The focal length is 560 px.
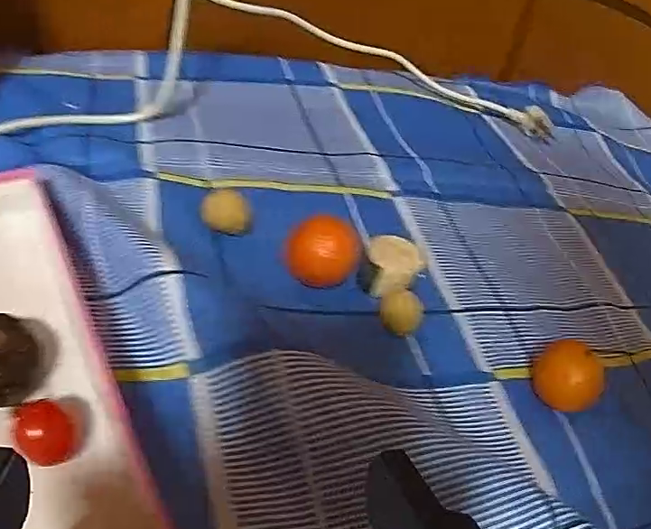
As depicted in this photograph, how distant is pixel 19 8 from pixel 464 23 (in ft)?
1.519

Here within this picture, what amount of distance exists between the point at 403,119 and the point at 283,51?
14.8 centimetres

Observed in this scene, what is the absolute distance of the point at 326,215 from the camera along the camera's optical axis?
0.297 metres

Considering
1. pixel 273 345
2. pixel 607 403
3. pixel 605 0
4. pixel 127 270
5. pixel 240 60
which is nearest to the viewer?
pixel 273 345

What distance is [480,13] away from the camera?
1.868 ft

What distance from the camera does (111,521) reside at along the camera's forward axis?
0.580ft

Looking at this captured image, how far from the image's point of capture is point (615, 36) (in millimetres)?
635

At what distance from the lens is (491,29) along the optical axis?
58.7 cm

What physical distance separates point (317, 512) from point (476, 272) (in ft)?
0.674

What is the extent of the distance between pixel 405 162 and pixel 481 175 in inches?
2.82

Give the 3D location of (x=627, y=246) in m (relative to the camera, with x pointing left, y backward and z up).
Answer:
(-0.275, -0.447, 0.020)

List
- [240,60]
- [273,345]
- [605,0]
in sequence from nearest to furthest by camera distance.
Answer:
[273,345] < [240,60] < [605,0]

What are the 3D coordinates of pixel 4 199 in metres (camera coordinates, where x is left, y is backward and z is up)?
(0.171, -0.263, 0.038)

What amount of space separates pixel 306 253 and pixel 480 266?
13.8cm

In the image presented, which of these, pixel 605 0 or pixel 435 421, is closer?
pixel 435 421

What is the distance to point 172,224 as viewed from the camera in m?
0.308

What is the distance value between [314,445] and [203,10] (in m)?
0.436

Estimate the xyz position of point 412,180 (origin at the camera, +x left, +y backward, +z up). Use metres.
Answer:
(-0.067, -0.415, 0.063)

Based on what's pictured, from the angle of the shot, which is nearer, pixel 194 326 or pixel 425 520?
pixel 425 520

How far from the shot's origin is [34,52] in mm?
455

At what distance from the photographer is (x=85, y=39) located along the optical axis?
0.465 m

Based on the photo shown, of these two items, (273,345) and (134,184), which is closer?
(273,345)

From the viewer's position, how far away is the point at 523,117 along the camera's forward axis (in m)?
0.543
